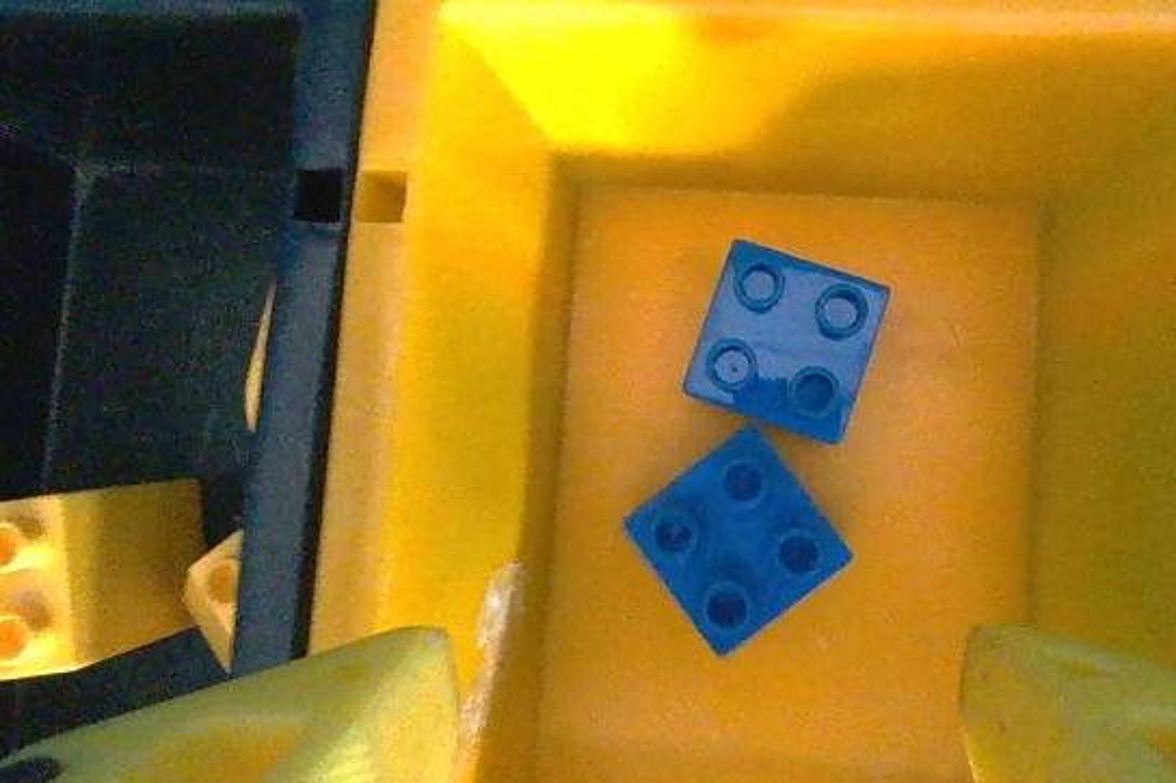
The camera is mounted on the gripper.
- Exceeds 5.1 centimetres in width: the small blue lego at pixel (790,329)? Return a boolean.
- False
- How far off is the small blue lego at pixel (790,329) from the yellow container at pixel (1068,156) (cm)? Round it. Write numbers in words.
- Six centimetres
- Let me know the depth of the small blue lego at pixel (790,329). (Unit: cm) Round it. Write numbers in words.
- Sixteen centimetres
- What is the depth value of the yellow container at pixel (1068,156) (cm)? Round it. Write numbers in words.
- Fourteen centimetres
